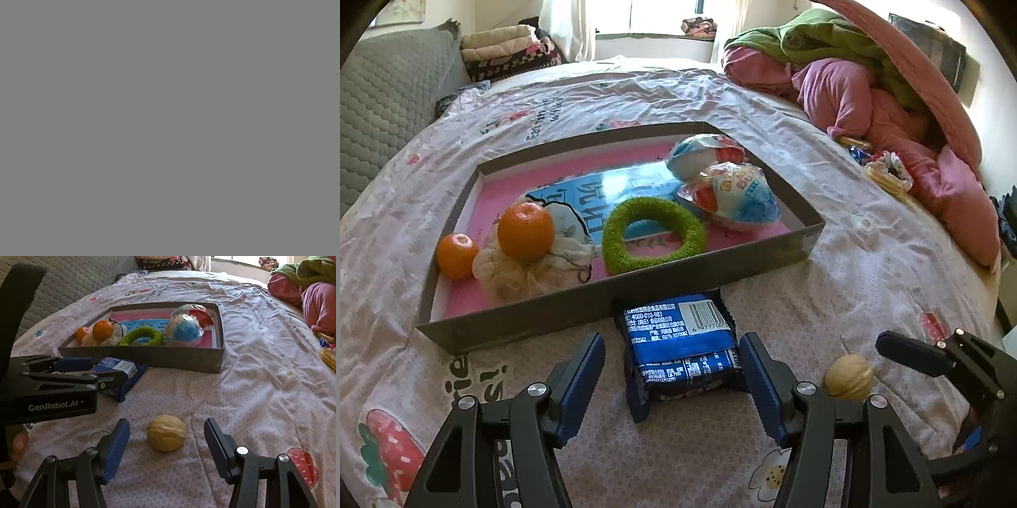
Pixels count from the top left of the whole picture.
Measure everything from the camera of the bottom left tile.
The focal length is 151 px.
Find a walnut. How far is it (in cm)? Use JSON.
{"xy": [167, 433], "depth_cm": 11.6}
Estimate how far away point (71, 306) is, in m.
0.593
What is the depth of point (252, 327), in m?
0.291
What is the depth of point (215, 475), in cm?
10.5
